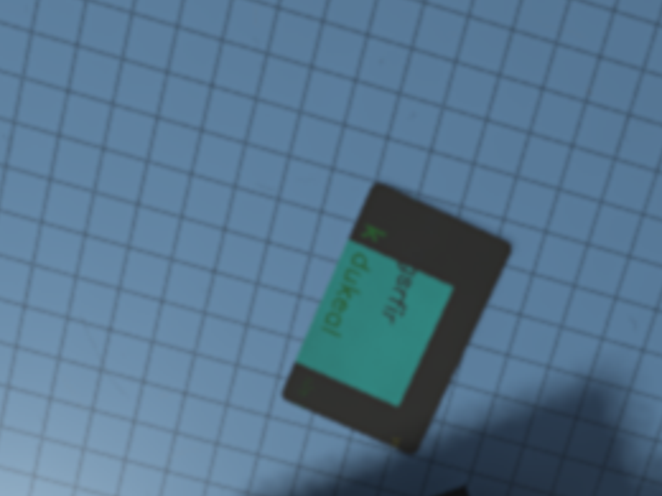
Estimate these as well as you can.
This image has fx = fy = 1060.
Input: how far away is the card located at 395,319 from the camera in this shot
I need it in millimeters.
Output: 376 mm, roughly.
Input: Give the depth of pixel 490,192 relative to the camera. I need it in millimeters.
Output: Somewhere near 367 mm.
Input: More than 800 mm between the camera and pixel 408,484? Reply YES or NO.
Output: NO
